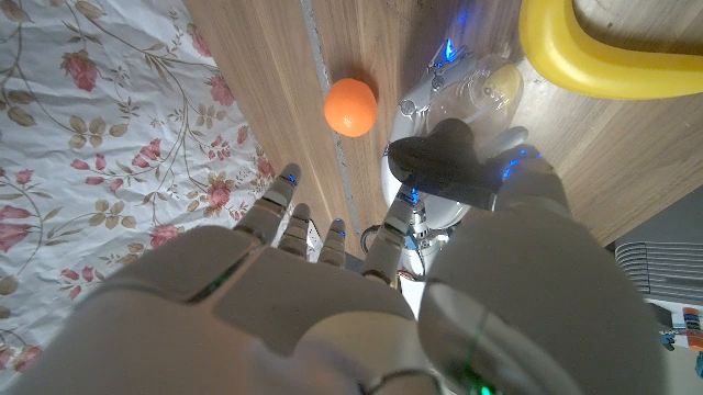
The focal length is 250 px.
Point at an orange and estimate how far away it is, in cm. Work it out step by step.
Location: (350, 106)
Edge pixels: (324, 101), (376, 114)
Size in pixels = √((376 − 324)² + (114 − 101)²) = 54 px
True size ≈ 7.3 cm
Distance = focal length × true size / size in pixels = 250 × 7.3 / 54 = 33.8 cm
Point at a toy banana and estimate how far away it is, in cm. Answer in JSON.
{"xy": [604, 54], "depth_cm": 20.3}
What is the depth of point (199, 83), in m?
0.470
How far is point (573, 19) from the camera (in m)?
0.199
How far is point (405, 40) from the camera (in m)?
0.286
